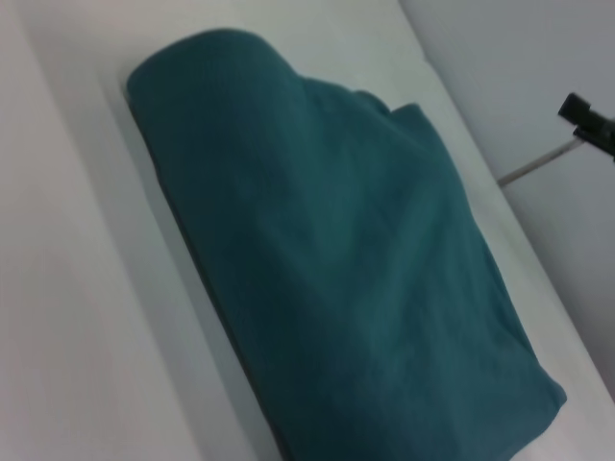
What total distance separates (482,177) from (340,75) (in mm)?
297

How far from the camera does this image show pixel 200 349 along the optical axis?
0.680 feet

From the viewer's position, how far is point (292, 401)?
213 millimetres

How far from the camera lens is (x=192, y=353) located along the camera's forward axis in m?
0.203

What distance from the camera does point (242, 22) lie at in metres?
0.371

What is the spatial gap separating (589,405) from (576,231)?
222 millimetres

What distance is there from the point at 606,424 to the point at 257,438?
0.523 metres

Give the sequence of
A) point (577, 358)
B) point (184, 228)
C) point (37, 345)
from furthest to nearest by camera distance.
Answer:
1. point (577, 358)
2. point (184, 228)
3. point (37, 345)

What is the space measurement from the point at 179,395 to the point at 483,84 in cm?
67.6

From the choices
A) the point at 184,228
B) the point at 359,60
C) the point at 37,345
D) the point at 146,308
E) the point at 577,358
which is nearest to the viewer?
the point at 37,345

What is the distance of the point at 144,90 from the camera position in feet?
0.778

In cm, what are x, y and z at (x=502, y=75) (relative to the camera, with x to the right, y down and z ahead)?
(25.3, -20.1, 74.5)

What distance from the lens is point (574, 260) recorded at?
71.3 centimetres

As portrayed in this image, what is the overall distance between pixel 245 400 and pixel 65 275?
78 mm

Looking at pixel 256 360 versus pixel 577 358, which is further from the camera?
pixel 577 358

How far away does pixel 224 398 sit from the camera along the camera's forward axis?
0.205m

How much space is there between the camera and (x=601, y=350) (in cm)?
70.4

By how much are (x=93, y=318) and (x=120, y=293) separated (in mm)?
15

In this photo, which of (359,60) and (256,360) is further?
(359,60)

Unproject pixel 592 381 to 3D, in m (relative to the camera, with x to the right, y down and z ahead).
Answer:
(0.312, 0.158, 0.635)

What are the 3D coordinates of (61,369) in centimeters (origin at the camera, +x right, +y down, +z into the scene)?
(-6.6, 3.7, 16.3)

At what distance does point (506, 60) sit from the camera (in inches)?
29.17

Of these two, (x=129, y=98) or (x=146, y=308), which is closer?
(x=146, y=308)
